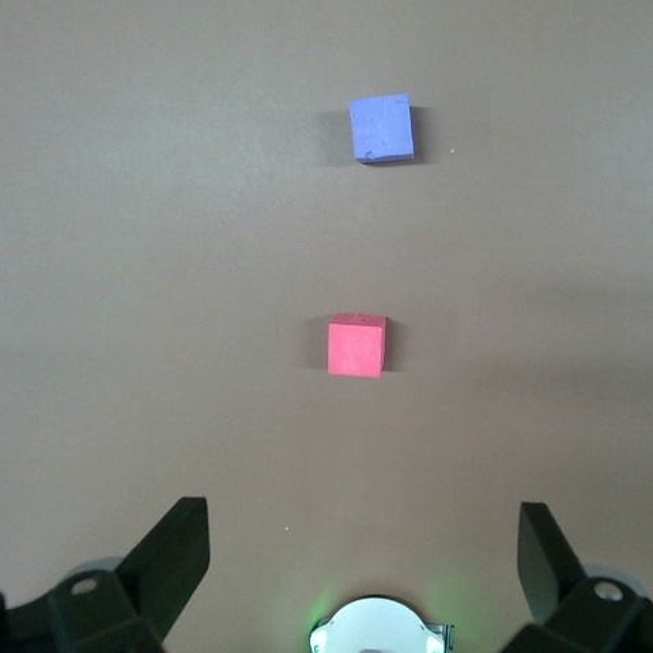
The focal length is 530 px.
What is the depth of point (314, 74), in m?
0.585
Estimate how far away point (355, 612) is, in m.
0.735
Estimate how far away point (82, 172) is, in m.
0.620
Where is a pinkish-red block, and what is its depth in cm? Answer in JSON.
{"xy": [355, 354], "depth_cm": 59.6}
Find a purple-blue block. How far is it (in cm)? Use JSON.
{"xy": [380, 119], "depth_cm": 53.8}
